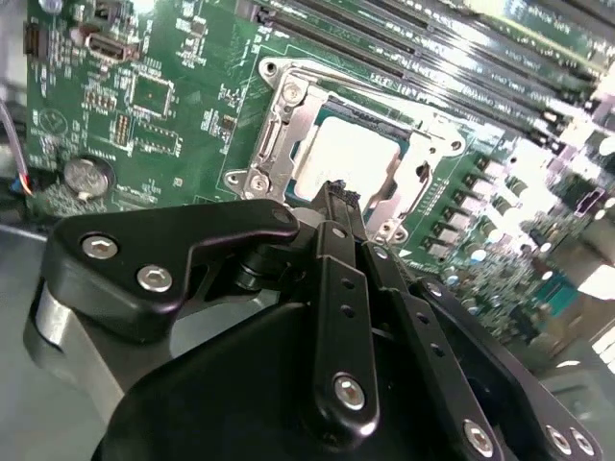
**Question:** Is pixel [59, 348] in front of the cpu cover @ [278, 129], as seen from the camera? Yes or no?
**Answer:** yes

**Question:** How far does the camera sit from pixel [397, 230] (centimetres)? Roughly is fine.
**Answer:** It's roughly 21 centimetres from the lens.

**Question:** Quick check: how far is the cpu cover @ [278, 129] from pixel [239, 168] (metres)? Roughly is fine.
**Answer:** Straight line: 0.03 metres.

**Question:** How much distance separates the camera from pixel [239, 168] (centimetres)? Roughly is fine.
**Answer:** Estimated at 19 centimetres.

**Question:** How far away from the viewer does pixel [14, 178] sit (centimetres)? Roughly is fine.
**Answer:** It's 20 centimetres away.

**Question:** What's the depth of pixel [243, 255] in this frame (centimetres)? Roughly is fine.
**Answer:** Its depth is about 11 centimetres.

